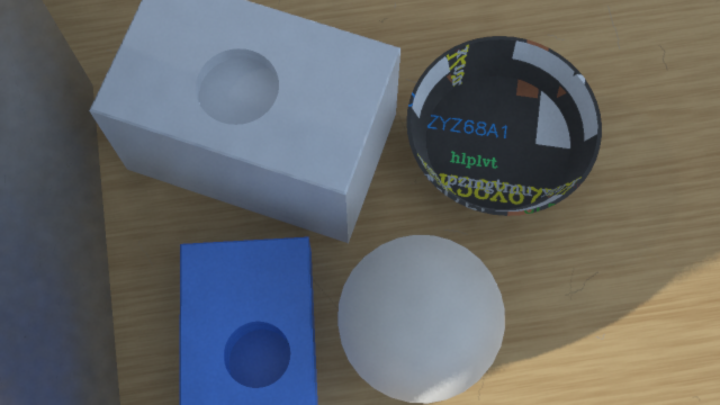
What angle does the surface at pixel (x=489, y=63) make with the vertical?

About 21°

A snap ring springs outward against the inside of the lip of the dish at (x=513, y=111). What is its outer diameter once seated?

About 4.8 cm

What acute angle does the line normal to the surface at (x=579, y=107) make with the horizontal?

About 21°

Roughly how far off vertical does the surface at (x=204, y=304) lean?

About 90°

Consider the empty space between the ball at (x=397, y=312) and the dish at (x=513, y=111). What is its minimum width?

About 1.2 cm

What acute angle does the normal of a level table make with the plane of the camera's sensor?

About 71°

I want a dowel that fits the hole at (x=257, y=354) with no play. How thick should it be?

About 1.6 cm

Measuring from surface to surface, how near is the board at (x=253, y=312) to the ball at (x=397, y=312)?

About 0.7 cm

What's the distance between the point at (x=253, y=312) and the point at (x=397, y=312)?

About 4.3 cm

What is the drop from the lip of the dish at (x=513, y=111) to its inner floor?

About 1.2 cm

